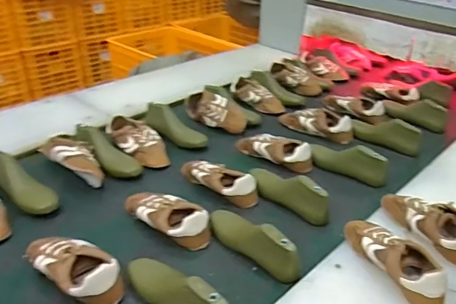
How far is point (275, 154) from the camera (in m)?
1.23
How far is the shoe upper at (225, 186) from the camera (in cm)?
112.2
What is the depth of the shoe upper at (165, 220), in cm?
99.6
